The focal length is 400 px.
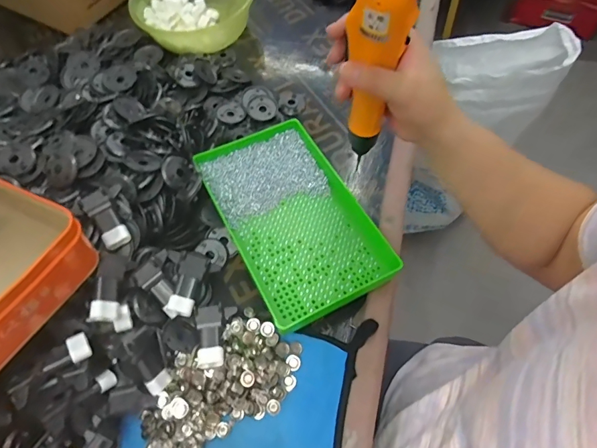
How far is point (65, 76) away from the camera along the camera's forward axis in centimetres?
56.0

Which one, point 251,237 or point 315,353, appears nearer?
point 315,353

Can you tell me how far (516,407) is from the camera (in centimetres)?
27.8

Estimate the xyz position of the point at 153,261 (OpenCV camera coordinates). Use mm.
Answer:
(-152, 39, 414)

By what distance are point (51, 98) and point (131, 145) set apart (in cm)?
18.9

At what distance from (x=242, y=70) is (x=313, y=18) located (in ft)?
0.53

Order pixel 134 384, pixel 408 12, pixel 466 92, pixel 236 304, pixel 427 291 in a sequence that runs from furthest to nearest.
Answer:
pixel 427 291 → pixel 466 92 → pixel 236 304 → pixel 134 384 → pixel 408 12

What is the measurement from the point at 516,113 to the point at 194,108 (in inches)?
23.98

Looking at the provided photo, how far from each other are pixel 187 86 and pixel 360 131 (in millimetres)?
315

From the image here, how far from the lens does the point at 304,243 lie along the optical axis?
45.7cm

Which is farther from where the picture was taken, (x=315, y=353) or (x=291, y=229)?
(x=291, y=229)

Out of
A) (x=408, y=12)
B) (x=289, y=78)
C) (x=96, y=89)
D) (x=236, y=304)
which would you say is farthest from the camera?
(x=289, y=78)

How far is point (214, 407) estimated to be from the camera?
0.39 meters

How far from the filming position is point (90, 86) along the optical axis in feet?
1.73

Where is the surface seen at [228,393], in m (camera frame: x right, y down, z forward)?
(-0.068, 0.166, 0.389)

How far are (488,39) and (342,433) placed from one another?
73.0cm

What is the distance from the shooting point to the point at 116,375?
1.278ft

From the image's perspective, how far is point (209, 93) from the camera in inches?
22.73

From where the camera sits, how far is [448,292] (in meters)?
1.02

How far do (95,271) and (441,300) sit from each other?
0.86m

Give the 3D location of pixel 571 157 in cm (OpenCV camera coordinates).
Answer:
(109.8, -26.5, 159.5)

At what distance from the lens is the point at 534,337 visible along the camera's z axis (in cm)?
30.7

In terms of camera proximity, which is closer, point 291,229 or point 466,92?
point 291,229
